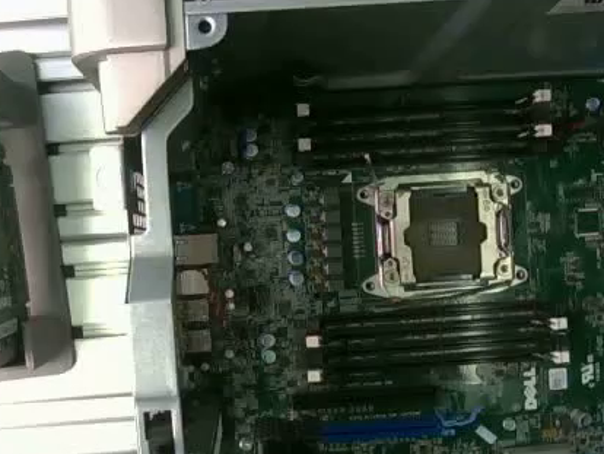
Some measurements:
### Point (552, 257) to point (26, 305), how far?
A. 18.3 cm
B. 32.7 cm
B. 32.7 cm

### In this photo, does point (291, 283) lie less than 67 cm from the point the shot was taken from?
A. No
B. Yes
B. Yes

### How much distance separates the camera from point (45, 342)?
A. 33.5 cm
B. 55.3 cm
A. 33.5 cm

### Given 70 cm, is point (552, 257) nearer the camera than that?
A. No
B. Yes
B. Yes

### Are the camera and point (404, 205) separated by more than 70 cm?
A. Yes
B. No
B. No

